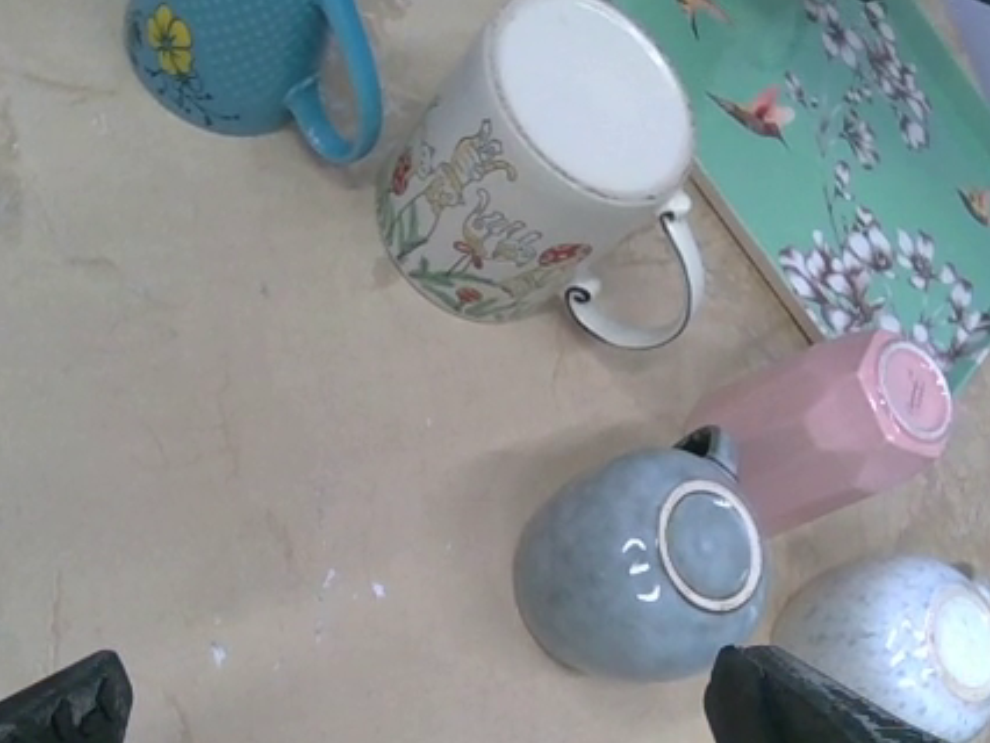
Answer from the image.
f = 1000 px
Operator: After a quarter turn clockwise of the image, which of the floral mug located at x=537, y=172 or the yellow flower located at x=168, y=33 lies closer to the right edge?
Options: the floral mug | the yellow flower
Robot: the yellow flower
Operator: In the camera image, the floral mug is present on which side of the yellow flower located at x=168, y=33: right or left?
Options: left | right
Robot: right
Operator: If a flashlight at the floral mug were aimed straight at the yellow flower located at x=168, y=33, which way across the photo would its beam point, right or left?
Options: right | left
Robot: left
